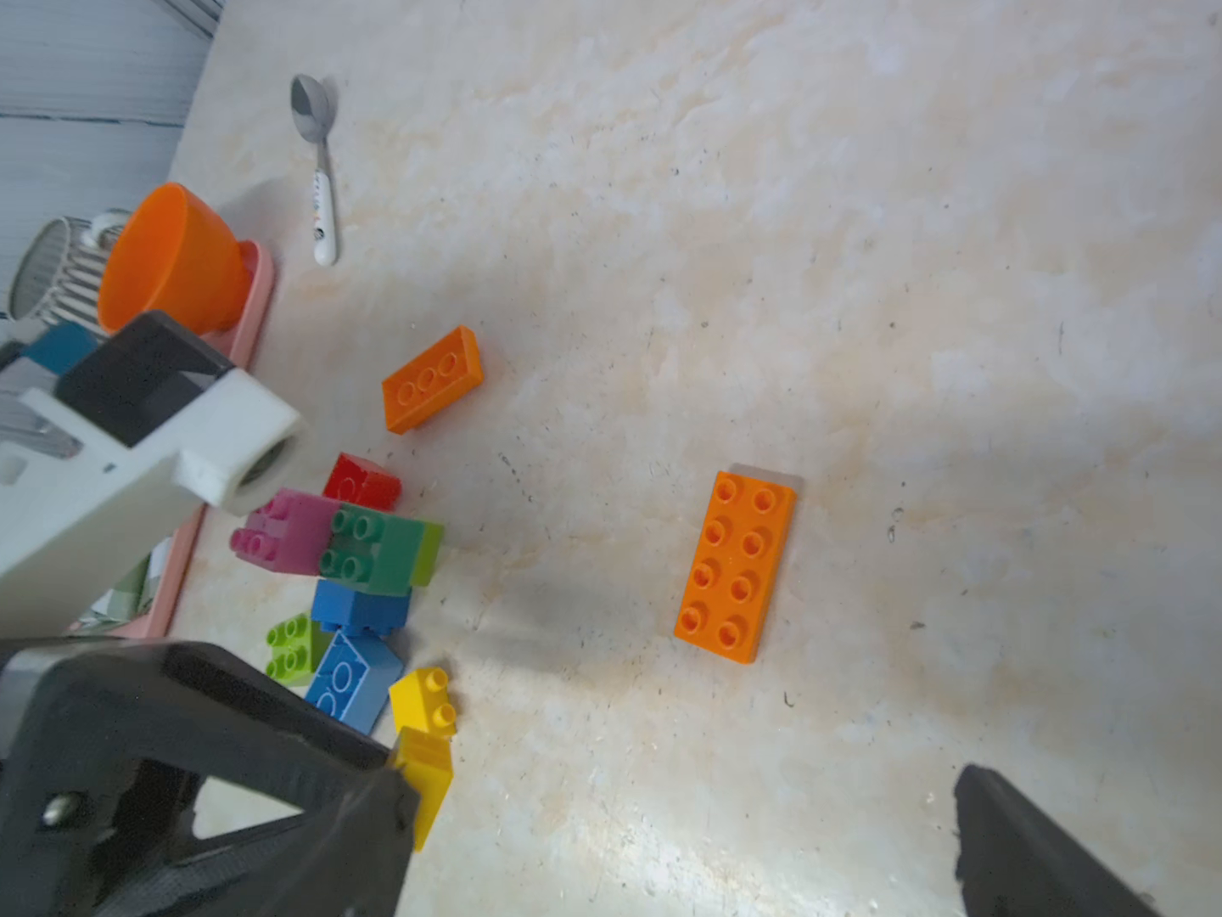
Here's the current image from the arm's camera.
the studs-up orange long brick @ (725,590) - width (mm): 31
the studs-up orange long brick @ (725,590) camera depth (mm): 213
